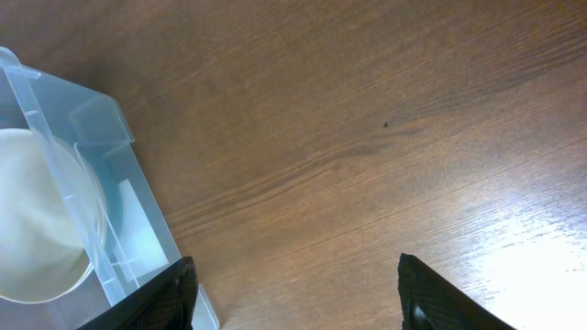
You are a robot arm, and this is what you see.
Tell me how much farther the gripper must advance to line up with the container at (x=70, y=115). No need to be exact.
The container: 22 centimeters.

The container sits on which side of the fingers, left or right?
Confirmed: left.

